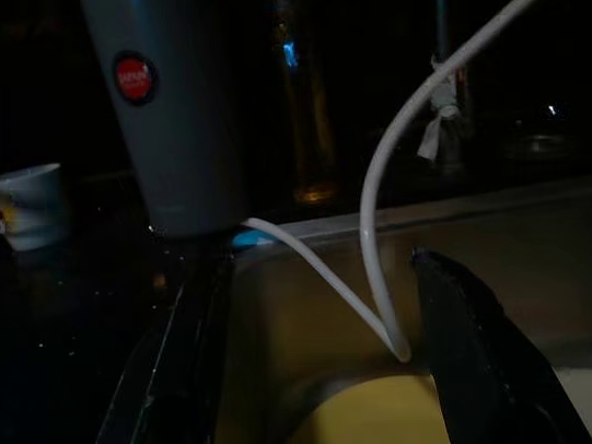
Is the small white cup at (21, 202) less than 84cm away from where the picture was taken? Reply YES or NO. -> YES
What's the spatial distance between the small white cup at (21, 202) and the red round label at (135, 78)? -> 20.0cm or so.
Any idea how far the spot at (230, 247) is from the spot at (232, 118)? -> About 13.1cm apart.
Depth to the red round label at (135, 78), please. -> Its depth is about 38.8cm.
